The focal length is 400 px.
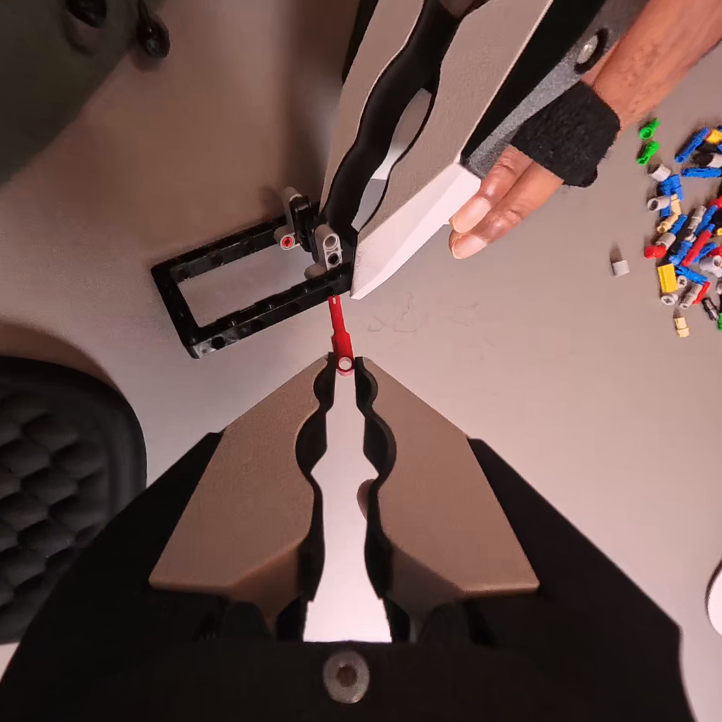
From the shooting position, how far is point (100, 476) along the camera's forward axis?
0.168 m

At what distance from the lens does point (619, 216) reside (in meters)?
0.251

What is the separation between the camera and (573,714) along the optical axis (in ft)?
0.142

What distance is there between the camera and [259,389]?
0.662 ft

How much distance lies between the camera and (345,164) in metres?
0.161

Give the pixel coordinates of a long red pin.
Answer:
(338, 328)

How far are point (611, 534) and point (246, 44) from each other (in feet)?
1.122

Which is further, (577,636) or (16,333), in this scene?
(16,333)

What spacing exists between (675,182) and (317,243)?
0.751 ft

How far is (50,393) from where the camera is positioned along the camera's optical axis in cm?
16.5

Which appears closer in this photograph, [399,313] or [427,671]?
[427,671]

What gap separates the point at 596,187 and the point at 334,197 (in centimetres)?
17.2

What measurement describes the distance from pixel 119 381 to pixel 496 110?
0.185m

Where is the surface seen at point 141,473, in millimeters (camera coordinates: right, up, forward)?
(-105, -54, 182)

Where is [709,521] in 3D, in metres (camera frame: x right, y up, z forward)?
(0.235, -0.110, 0.268)

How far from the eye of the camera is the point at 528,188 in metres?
0.149

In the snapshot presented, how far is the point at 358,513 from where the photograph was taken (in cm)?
21.3
